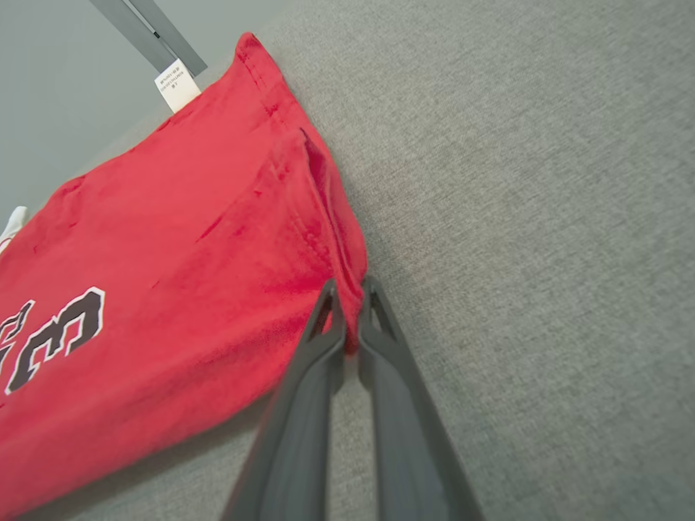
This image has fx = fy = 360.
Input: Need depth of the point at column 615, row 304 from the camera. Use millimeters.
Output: 98 millimeters.
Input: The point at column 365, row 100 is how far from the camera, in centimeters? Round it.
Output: 18 centimeters.
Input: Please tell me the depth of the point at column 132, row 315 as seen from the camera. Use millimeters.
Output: 160 millimeters.
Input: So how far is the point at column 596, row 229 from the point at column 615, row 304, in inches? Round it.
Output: 1 inch.
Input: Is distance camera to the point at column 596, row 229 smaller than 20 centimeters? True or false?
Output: True.
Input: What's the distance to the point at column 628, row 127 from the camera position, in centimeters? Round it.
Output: 12 centimeters.
